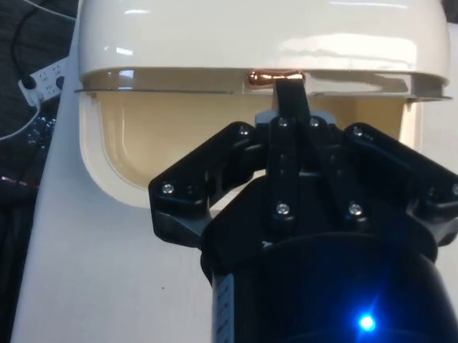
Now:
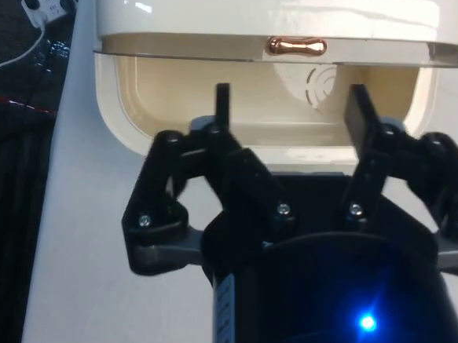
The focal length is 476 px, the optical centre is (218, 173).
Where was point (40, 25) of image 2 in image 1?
[36, 104]
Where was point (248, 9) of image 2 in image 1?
[228, 43]
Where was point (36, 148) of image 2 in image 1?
[25, 223]
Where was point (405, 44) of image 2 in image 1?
[384, 76]
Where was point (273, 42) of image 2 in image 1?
[252, 74]
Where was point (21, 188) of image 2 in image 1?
[8, 266]
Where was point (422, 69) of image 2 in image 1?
[405, 114]
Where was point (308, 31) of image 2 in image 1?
[287, 64]
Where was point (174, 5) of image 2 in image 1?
[154, 41]
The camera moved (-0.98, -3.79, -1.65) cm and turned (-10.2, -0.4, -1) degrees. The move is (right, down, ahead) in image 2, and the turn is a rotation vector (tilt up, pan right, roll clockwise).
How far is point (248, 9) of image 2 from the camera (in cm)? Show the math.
Match in image 1: (228, 43)
Lens distortion: small
Corrected for the turn = (228, 43) rotated by (10.2, 0.4, 1) degrees = (235, -54)
Parallax in y = -54 - 9 = -63 px
Pixels from centre = -54 - 173 = -227 px
Depth = (focal length × move down - pixels from centre × move ahead) / parallax = (476 × (-3.79) - (-227) × (-1.65)) / (-63) = (-1804.04 - 374.55) / (-63) = -2178.59 / (-63) = 34.6 cm
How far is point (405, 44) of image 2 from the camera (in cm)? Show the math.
Match in image 1: (384, 76)
Lens distortion: small
Corrected for the turn = (384, 76) rotated by (10.2, 0.4, 1) degrees = (399, -14)
Parallax in y = -14 - 44 = -58 px
Pixels from centre = -14 - 173 = -187 px
Depth = (focal length × move down - pixels from centre × move ahead) / parallax = (476 × (-3.79) - (-187) × (-1.65)) / (-58) = (-1804.04 - 308.55) / (-58) = -2112.59 / (-58) = 36.4 cm
